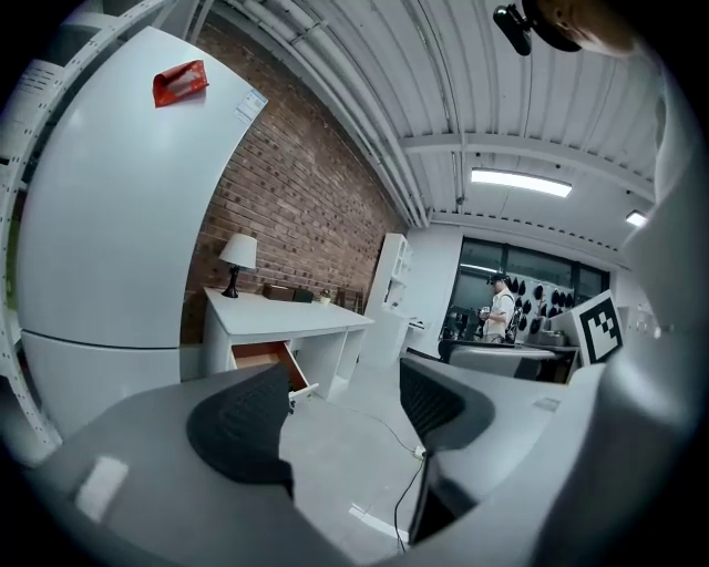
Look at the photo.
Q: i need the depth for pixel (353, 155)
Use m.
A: Around 1.604 m.
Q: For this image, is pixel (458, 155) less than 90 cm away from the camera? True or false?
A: False.
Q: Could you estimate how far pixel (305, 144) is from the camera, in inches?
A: Around 43.9 in.
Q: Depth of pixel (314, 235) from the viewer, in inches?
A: Around 57.3 in.
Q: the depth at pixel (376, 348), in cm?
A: Around 228.9 cm.
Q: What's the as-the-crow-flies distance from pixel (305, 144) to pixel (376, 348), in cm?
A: Around 250.2 cm.
